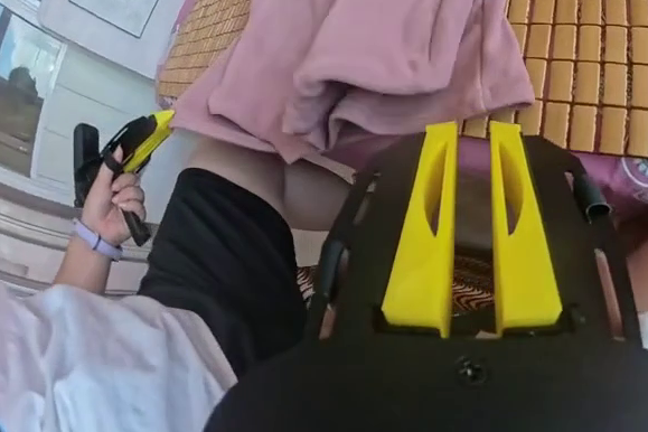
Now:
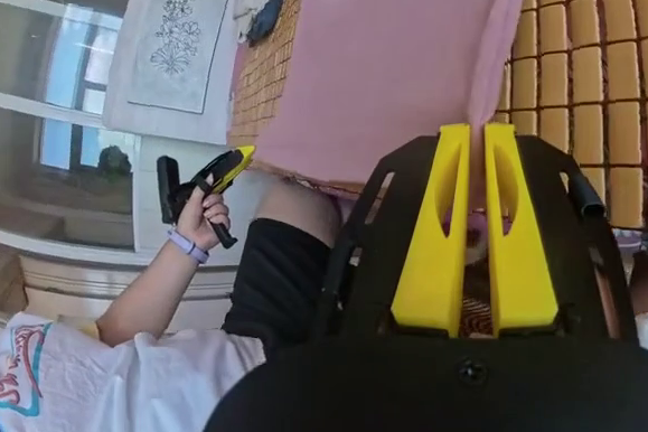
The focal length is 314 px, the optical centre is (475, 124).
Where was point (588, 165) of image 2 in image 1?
[638, 107]
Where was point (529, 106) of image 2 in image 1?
[591, 59]
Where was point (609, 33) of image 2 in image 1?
out of view
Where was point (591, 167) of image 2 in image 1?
[641, 109]
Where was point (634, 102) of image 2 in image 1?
out of view
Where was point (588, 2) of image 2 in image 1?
out of view
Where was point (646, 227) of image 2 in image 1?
out of view
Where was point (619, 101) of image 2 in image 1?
out of view
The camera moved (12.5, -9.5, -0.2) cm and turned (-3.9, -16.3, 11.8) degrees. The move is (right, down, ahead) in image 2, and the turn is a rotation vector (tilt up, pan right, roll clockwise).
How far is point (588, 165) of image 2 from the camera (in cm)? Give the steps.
In image 1: (638, 107)
Lens distortion: too large to triangulate
Estimated depth ~ 20.6 cm
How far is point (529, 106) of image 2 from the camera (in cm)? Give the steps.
In image 1: (591, 59)
Lens distortion: too large to triangulate
Estimated depth ~ 23.9 cm
